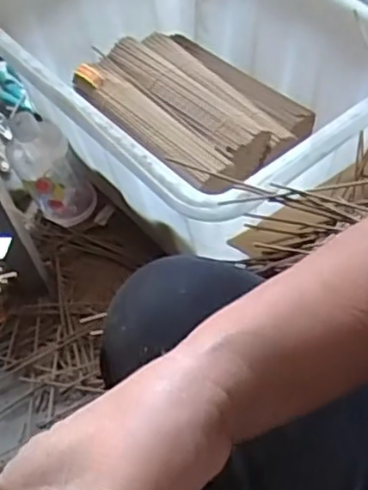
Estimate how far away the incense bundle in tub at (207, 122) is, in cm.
103.8
